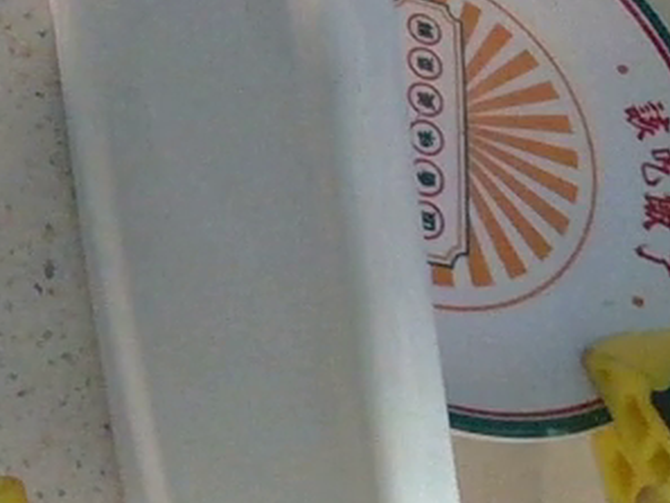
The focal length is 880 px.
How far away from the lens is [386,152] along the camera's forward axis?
11.5cm

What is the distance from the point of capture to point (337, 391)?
0.123 metres

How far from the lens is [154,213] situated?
0.672ft

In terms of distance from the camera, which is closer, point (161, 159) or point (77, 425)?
point (161, 159)

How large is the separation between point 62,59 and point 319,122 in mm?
170

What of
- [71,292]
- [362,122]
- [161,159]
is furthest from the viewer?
[71,292]

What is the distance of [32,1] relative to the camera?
0.263 m

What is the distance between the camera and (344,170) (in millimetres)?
114

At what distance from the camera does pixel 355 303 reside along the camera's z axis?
116mm

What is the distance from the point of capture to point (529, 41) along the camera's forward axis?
0.254m

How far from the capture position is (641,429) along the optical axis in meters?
0.208

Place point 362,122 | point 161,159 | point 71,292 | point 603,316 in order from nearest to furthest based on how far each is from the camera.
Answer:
point 362,122 < point 161,159 < point 603,316 < point 71,292

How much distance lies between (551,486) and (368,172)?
12.02 inches

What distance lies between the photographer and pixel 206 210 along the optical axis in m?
0.172

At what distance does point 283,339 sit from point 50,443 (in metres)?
0.151

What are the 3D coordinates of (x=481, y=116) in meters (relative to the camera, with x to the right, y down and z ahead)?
(0.041, -0.038, 0.247)

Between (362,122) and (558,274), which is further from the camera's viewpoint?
(558,274)

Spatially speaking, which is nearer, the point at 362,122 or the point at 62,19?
the point at 362,122

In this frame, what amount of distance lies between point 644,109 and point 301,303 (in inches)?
6.49

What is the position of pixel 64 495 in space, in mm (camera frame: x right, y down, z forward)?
(-83, 75, 271)

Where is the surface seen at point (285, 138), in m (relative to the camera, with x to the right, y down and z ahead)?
(-0.008, -0.017, 0.132)

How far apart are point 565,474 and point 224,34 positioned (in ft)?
0.975

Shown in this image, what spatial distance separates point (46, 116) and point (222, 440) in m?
0.133
